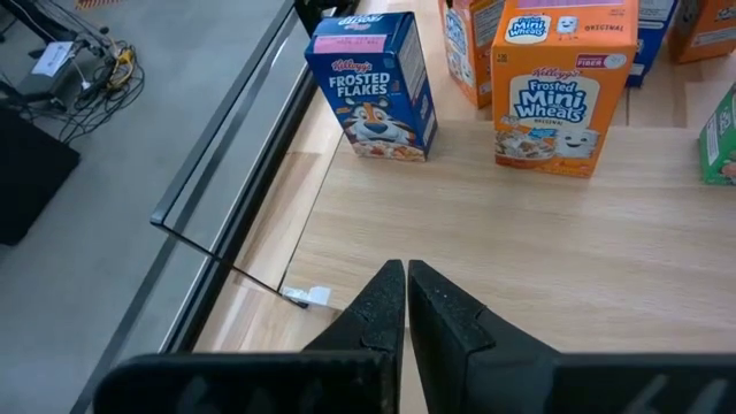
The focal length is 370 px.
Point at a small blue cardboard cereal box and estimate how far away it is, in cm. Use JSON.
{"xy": [363, 51], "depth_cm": 24.8}
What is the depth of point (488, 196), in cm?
30.4
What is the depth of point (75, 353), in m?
1.507
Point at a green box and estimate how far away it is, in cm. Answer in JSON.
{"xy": [719, 130], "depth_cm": 24.2}
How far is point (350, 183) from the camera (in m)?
0.352
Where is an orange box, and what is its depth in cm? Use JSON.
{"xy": [566, 39], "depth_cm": 19.8}
